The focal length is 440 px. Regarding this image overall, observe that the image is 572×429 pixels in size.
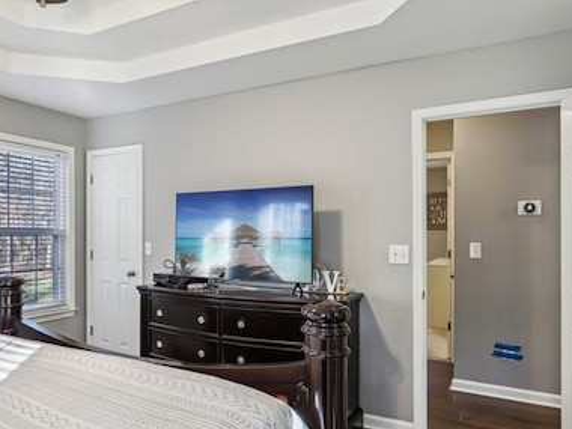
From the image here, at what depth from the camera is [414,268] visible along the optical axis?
2.98 meters

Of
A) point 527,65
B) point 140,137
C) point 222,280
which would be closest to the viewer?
point 527,65

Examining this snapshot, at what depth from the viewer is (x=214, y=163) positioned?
3.72 m

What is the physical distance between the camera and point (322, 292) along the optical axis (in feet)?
9.83

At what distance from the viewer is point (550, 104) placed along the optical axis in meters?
2.74

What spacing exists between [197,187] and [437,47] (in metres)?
2.10

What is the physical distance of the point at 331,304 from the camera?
1.39 m

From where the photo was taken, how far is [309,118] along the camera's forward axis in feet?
11.0

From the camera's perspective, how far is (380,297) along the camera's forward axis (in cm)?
308

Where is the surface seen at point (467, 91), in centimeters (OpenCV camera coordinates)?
(113, -78, 292)

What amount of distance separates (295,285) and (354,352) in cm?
61

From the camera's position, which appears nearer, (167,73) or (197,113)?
(167,73)

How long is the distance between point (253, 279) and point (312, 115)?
1.29 m

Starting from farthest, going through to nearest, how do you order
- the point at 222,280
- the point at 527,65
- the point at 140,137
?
the point at 140,137 → the point at 222,280 → the point at 527,65

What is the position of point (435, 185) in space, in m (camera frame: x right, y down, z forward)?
(2.13, -0.41, 6.60)

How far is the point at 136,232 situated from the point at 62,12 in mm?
1976

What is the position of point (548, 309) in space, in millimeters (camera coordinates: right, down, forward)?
(1979, 725, 3528)

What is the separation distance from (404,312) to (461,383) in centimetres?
131

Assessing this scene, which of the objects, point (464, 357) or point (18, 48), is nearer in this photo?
point (18, 48)

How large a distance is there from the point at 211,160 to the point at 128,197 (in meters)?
0.99

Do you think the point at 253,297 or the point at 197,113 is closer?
the point at 253,297

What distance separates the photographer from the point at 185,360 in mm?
3140

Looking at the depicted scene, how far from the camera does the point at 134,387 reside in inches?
51.2
